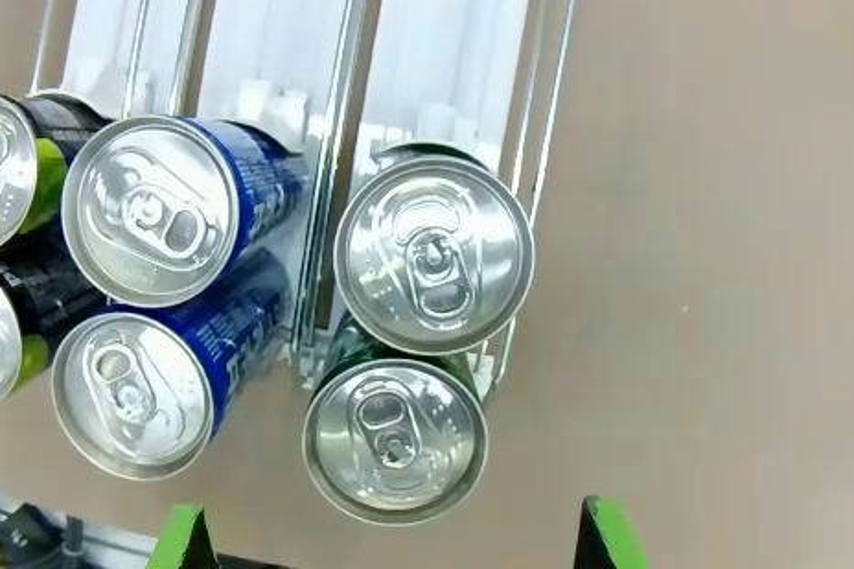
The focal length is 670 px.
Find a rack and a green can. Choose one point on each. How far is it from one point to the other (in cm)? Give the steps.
Rack: pixel (330, 140), depth ≈ 29.3 cm
Green can: pixel (396, 428), depth ≈ 18.1 cm
Difference in the image plane ≈ 11.2 cm
Depth difference = 29.3 - 18.1 = 11.2 cm
Straight-line distance = sqrt(difference in the image plane^2 + depth difference^2) = sqrt(11.2^2 + 11.2^2) = 15.8 cm
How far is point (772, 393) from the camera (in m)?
0.333
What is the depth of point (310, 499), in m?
0.343
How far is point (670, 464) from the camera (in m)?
0.341
